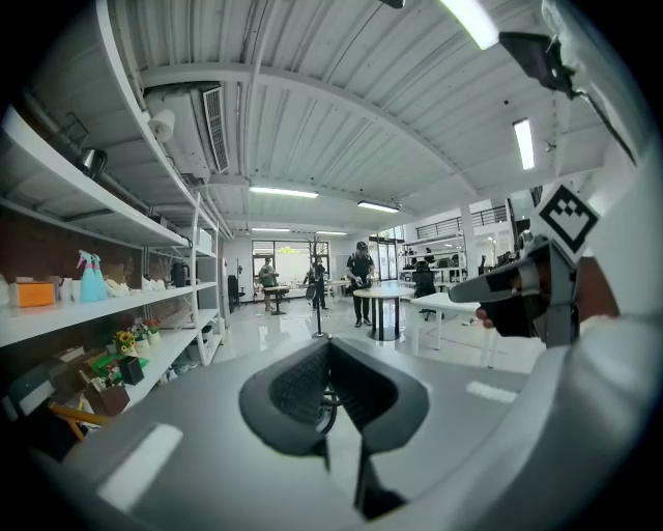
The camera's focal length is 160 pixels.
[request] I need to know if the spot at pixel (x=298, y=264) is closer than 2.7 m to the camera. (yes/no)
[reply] No.
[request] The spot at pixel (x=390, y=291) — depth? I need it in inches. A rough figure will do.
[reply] 87 in.
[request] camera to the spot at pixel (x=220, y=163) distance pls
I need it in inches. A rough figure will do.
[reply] 61 in.
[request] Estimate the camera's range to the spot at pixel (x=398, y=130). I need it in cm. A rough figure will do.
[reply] 136 cm.
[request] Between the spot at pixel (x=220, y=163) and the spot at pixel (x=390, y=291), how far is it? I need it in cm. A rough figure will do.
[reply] 292 cm.
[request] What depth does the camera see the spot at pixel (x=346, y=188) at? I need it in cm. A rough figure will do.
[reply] 304 cm.
